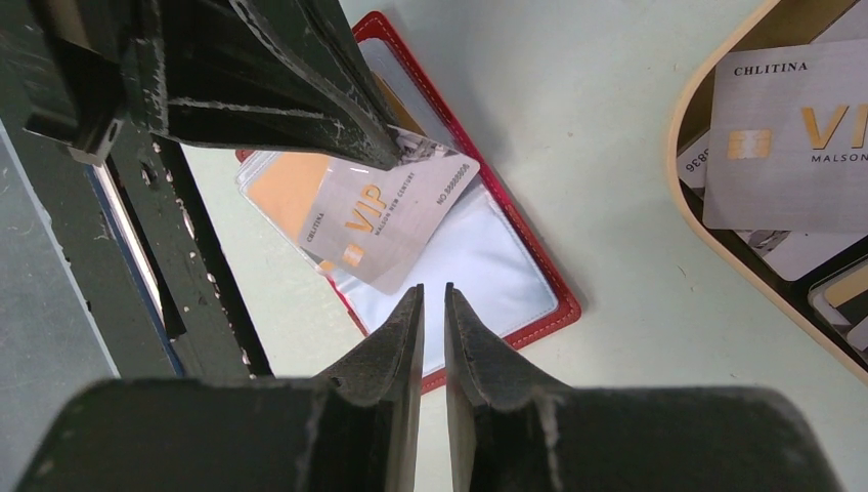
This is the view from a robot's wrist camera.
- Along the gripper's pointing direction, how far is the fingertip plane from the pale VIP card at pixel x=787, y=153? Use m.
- 0.023 meters.
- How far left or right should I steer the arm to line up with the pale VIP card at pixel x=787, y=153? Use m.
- Right: 0.107 meters.
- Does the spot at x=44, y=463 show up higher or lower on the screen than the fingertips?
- Lower.
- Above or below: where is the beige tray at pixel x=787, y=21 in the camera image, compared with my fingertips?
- Above.
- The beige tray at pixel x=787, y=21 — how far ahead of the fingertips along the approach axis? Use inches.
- 1.9 inches.
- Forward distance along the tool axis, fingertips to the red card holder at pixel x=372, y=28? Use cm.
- 11.1 centimeters.
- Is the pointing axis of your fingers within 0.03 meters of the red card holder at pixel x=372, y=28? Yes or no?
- No.
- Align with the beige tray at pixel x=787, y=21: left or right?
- Right.
